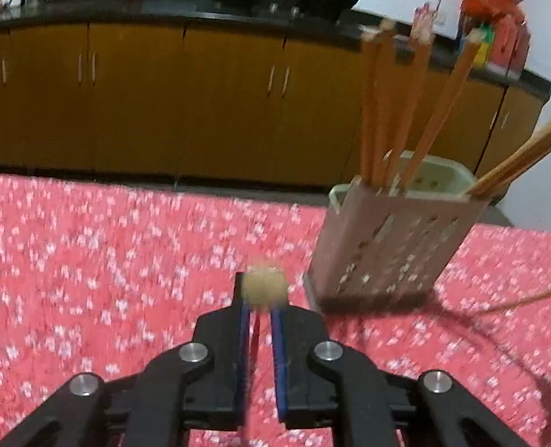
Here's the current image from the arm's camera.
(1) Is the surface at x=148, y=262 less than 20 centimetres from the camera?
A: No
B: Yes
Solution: A
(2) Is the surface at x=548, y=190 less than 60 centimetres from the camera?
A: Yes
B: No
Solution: B
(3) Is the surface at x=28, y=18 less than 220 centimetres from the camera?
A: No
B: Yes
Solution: B
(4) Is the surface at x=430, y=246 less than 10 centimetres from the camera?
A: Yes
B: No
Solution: B
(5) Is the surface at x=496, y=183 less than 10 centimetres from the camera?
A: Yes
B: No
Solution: B
